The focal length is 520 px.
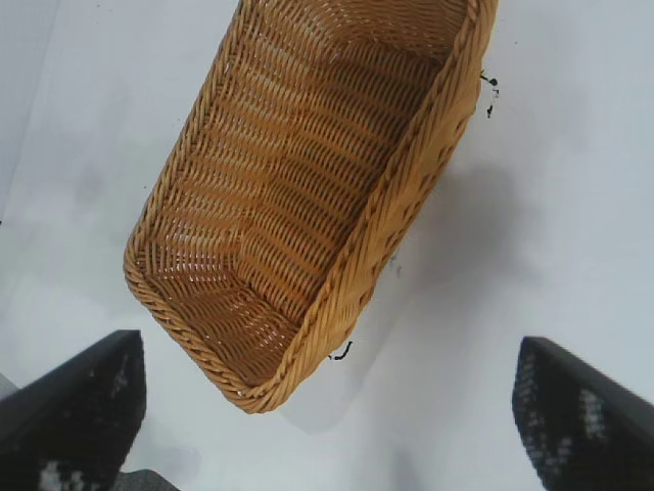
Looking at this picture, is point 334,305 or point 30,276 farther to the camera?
point 30,276

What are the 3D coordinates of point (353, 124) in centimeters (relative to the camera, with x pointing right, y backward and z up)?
(1.8, -38.5, 7.9)

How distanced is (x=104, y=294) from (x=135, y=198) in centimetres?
10.1

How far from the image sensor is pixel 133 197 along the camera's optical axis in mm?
525

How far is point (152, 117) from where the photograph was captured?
0.523 metres

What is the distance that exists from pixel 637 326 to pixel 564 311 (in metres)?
0.036

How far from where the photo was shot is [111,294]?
1.719 ft

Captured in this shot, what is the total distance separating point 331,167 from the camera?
1.289 feet

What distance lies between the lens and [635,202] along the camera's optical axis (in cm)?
28.9

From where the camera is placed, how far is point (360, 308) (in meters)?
0.342

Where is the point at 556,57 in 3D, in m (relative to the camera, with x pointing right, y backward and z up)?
(0.139, -0.322, 0.105)

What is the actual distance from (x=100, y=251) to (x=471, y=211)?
386 millimetres

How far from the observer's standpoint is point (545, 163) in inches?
12.44

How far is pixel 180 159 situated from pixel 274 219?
0.281 ft

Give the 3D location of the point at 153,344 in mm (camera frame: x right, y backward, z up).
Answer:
(-160, -483, -104)

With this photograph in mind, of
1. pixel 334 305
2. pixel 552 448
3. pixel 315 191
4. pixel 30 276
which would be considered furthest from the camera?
pixel 30 276

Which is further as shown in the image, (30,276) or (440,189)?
(30,276)

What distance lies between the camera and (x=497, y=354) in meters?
0.317

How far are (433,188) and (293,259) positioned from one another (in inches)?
4.70

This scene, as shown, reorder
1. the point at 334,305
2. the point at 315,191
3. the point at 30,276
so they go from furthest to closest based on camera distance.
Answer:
1. the point at 30,276
2. the point at 315,191
3. the point at 334,305

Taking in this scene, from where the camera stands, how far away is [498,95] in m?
0.337

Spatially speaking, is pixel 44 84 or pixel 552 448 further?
pixel 44 84

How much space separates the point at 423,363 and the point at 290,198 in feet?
0.525
